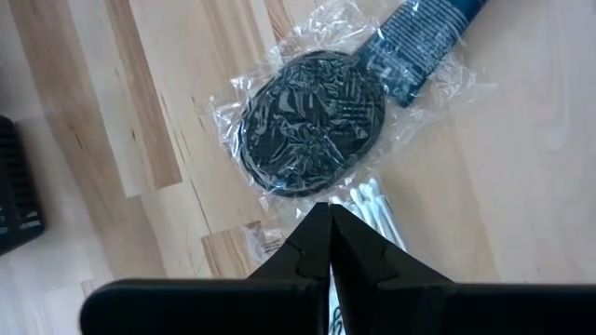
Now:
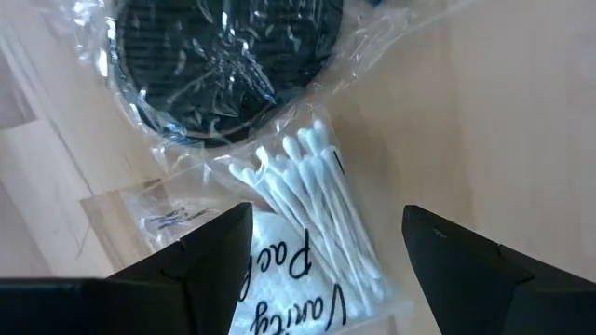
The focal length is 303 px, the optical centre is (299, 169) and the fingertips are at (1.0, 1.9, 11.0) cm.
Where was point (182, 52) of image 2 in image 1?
[285, 137]
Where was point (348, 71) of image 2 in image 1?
[390, 146]
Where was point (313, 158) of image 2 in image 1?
[370, 202]
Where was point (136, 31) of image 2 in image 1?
[257, 125]
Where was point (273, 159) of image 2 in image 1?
[343, 204]
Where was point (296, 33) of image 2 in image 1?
[358, 125]
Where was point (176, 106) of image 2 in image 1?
[279, 170]
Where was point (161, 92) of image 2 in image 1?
[270, 162]
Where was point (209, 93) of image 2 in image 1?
[302, 162]
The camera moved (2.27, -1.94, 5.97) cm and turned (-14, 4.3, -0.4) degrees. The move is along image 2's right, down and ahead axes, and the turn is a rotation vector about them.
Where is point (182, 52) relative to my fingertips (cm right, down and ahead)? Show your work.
Match in image 1: (285, 137)
Lens distortion: small
With the camera's turn undone = (285, 137) rotated by (14, -4.3, 0.4) degrees = (261, 58)
Parallax in x = 261 - 182 = 79 px
Pixels from centre = 261 - 299 = -38 px
Depth = (focal length * move right - pixels from centre * move ahead) / parallax = (303 * 2.27 - (-38) * 5.97) / 79 = (687.81 - (-226.86)) / 79 = 914.67 / 79 = 11.6 cm
Right of the camera = (x - centre x) * depth / focal length = (182 - 299) * 11.6 / 303 = -4.5 cm
Down from the camera = (y - centre y) * depth / focal length = (52 - 169) * 11.6 / 303 = -4.5 cm
From the fingertips = (right, down, depth) - fingertips = (-4.5, -4.5, 11.6) - (1.0, 1.9, 11.0) = (-5.5, -6.4, 0.6) cm
Between the fingers? no
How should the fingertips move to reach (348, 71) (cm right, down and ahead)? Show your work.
Match in image 1: (390, 146)
Lens distortion: small
With the camera's turn undone = (390, 146) rotated by (14, -4.3, 0.4) degrees = (370, 70)
Parallax in x = 370 - 348 = 22 px
Pixels from centre = 370 - 299 = 71 px
Depth = (focal length * move right - pixels from centre * move ahead) / parallax = (303 * 2.27 - 71 * 5.97) / 22 = (687.81 - 423.87) / 22 = 263.94 / 22 = 12.0 cm
Right of the camera = (x - centre x) * depth / focal length = (348 - 299) * 12.0 / 303 = 1.9 cm
Down from the camera = (y - centre y) * depth / focal length = (71 - 169) * 12.0 / 303 = -3.9 cm
From the fingertips = (right, down, depth) - fingertips = (1.9, -3.9, 12.0) - (1.0, 1.9, 11.0) = (0.9, -5.8, 1.0) cm
Between the fingers? no
